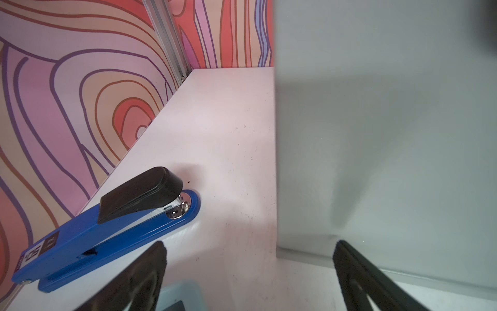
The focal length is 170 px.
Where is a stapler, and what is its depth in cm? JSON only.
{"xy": [149, 206], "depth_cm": 15.2}
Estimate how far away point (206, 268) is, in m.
0.15
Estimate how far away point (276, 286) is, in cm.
14.1
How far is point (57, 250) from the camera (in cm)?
14.3
